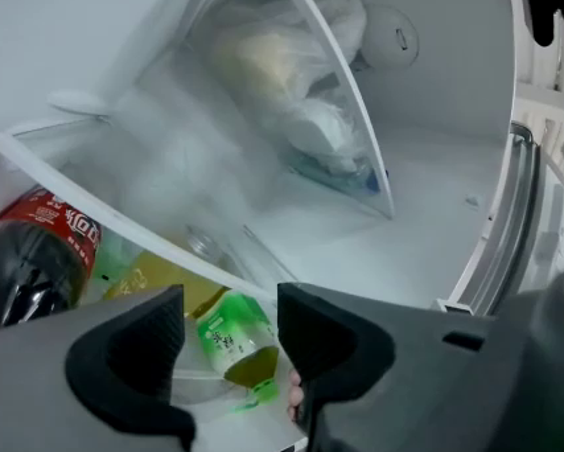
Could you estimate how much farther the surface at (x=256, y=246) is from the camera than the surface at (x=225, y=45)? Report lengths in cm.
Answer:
Approx. 25.2 centimeters
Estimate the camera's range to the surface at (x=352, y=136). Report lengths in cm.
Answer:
Approx. 27.8 centimeters
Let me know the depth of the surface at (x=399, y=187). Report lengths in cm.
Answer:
Approx. 35.4 centimeters
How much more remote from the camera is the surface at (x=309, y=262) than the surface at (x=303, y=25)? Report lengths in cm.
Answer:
Approx. 18.4 centimeters
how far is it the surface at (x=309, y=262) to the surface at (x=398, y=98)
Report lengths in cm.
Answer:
Approx. 37.0 centimeters
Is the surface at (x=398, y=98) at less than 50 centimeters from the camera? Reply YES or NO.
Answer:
YES
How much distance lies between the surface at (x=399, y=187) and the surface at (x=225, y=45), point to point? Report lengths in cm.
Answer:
Approx. 37.8 centimeters
